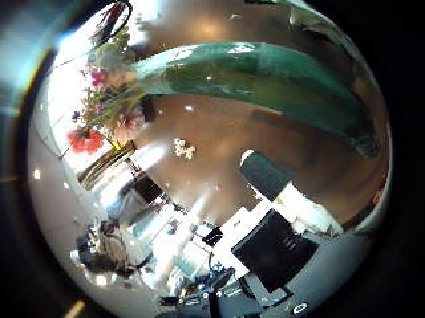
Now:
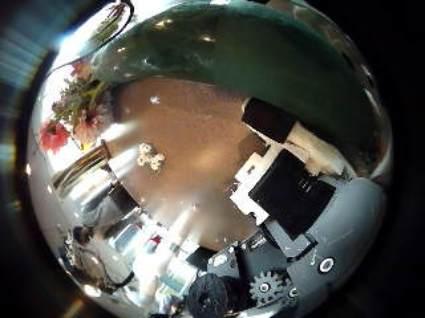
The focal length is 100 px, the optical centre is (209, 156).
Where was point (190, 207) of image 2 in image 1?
[214, 188]
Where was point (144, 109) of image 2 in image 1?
[176, 110]
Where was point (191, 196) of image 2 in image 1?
[217, 179]
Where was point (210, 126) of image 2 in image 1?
[235, 128]
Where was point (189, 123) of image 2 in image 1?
[219, 125]
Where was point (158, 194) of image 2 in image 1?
[186, 178]
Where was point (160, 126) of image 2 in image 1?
[194, 126]
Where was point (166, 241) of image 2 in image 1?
[187, 223]
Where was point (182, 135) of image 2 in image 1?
[213, 133]
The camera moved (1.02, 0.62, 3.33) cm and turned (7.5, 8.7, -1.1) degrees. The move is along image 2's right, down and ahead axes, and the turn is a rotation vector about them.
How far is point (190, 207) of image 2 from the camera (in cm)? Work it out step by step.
Match in image 1: (214, 188)
Lens distortion: small
With the camera's turn undone = (214, 188) rotated by (-7.5, -8.7, 1.1) degrees = (198, 203)
Disparity in x = 198 - 190 = 8 px, too small to triangulate
Estimated depth: about 14.1 cm
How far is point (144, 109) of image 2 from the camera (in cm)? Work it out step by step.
Match in image 1: (176, 110)
Lens distortion: too large to triangulate
Estimated depth: about 8.6 cm
